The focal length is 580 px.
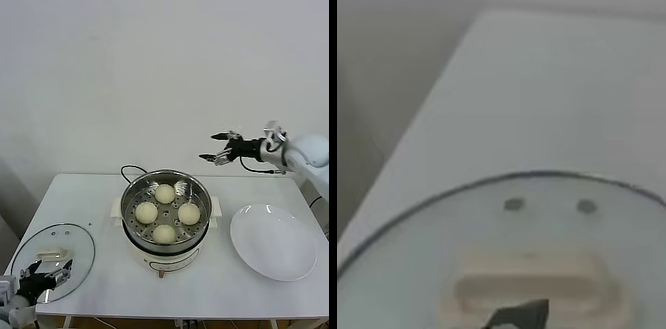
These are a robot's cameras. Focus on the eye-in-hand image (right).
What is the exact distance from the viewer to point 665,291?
37.1 cm

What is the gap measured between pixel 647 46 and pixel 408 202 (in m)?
0.308

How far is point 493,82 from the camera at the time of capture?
57.9 centimetres

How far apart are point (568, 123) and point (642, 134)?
0.221ft

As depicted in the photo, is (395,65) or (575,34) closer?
(575,34)

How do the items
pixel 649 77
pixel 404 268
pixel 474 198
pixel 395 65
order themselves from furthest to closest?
pixel 395 65
pixel 649 77
pixel 474 198
pixel 404 268

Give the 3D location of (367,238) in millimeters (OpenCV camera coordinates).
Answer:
(-91, 53, 441)

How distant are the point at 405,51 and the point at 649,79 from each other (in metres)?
0.327

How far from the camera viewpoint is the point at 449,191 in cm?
47.1

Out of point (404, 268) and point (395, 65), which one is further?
point (395, 65)

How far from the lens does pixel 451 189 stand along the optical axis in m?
0.475

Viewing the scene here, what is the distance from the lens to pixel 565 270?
32.9 centimetres

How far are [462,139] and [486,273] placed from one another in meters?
0.204

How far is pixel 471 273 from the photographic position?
1.112 feet

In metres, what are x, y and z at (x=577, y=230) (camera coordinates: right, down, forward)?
(0.056, 0.047, 0.417)

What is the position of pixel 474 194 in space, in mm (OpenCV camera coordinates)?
(-18, 23, 457)

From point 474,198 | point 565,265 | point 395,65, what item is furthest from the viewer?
point 395,65

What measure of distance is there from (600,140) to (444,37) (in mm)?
303

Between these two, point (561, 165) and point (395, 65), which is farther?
point (395, 65)

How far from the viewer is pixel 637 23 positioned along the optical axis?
0.643 meters

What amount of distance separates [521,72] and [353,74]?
29.2 centimetres

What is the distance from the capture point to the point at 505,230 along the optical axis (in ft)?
1.389

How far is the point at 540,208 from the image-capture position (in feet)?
1.428
